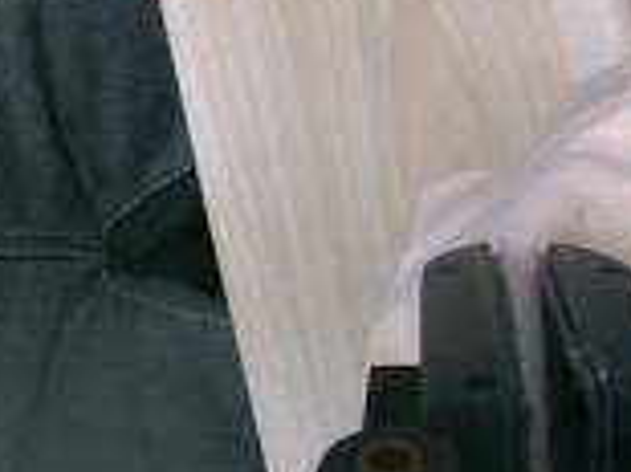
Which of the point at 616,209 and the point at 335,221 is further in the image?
the point at 335,221

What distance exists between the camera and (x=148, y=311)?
38.4cm

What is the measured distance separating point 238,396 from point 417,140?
6.15 inches

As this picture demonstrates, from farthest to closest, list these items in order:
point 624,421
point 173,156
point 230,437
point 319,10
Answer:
point 173,156, point 230,437, point 319,10, point 624,421

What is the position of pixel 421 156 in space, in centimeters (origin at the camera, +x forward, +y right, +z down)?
(23.5, 2.9, -2.1)

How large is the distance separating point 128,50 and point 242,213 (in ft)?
0.519

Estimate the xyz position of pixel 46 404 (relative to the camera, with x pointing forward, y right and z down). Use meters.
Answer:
(0.361, -0.103, 0.066)

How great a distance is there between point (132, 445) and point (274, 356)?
0.124 meters

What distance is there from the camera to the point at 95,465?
1.133 feet

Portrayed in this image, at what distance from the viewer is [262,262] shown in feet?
0.819

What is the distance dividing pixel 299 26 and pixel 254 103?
0.025 meters

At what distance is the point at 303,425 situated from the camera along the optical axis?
0.789 feet

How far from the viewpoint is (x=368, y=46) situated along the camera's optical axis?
24.3cm

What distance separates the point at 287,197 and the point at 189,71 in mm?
48

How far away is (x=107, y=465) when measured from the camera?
0.344 m

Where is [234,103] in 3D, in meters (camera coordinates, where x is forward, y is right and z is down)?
(0.257, -0.022, -0.037)

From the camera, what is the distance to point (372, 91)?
242 mm

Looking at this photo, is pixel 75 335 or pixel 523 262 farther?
pixel 75 335

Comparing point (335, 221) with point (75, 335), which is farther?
point (75, 335)

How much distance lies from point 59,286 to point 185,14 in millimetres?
160

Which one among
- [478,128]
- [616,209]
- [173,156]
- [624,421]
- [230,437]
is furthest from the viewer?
[173,156]

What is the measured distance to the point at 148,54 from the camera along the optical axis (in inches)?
15.09

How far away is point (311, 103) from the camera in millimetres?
248
